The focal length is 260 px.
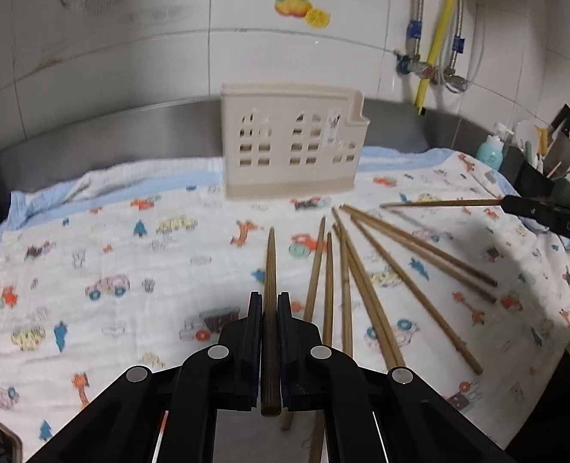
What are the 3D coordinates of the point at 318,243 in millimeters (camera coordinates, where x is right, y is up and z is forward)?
(37, -14, 289)

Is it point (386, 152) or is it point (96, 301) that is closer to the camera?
point (96, 301)

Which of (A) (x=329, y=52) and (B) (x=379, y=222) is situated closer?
(B) (x=379, y=222)

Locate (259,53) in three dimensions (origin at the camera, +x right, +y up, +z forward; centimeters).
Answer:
(-3.6, 28.1, 34.7)

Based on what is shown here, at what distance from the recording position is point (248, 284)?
9.46 inches

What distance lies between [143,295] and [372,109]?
49.2 cm

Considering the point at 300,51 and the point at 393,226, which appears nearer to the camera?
the point at 393,226

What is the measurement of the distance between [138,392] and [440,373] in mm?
229

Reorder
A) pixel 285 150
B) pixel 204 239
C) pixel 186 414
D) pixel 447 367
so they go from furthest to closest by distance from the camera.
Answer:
pixel 285 150 → pixel 204 239 → pixel 447 367 → pixel 186 414

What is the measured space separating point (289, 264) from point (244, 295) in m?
0.059

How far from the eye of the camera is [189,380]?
0.062 metres

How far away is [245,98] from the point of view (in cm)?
25.7

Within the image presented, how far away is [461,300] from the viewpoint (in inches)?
9.41

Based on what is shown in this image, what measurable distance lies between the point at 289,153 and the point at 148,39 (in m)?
0.273

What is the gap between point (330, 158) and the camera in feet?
1.112

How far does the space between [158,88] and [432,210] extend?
0.462m

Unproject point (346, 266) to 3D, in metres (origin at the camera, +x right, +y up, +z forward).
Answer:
(0.062, -0.035, 0.261)

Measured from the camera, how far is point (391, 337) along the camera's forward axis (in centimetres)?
20.3

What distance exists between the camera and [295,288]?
0.793ft

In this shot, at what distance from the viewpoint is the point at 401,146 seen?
545 millimetres

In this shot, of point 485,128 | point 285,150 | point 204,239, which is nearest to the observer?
point 204,239

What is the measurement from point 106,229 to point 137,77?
0.750 ft

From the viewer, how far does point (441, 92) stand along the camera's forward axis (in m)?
0.512
